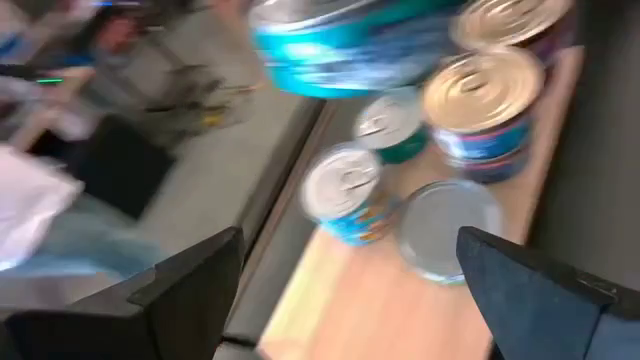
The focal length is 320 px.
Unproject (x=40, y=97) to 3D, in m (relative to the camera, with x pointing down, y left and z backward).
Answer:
(-0.605, 1.998, -2.267)

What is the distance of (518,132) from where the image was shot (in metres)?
0.240

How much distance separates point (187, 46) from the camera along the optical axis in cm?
389.5

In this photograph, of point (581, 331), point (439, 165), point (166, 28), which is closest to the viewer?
point (581, 331)

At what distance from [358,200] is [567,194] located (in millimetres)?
195

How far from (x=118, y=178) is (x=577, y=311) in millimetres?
2716

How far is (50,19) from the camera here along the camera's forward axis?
7.855 ft

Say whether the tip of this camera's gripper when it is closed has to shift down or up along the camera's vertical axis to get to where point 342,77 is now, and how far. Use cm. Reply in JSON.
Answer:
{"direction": "up", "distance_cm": 5.3}

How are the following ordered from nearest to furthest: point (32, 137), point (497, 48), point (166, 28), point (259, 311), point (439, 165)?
point (497, 48), point (439, 165), point (259, 311), point (32, 137), point (166, 28)

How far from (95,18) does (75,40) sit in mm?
236

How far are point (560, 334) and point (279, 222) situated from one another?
0.422 meters

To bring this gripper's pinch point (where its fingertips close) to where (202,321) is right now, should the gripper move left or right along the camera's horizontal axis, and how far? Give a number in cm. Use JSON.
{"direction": "left", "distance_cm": 3.9}

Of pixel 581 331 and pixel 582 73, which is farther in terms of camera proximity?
pixel 582 73

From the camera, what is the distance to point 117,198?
7.638 feet

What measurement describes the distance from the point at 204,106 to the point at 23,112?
1.241m

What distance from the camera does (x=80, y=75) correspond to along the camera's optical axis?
7.624 ft

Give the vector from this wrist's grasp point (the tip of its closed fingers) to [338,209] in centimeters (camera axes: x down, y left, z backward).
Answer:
(0.5, -0.4, -18.5)

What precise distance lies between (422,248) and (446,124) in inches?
3.95

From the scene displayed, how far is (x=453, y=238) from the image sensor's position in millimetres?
253

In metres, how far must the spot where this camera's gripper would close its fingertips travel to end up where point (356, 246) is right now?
0.237

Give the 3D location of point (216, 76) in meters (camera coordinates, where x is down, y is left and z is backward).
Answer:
(-1.017, 1.015, -3.081)

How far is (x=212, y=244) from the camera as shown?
88 millimetres

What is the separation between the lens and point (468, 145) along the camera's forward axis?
0.820ft

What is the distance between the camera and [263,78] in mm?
2597

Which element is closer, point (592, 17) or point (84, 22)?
point (592, 17)

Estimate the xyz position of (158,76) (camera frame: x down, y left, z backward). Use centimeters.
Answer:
(-121.3, 187.1, -366.3)
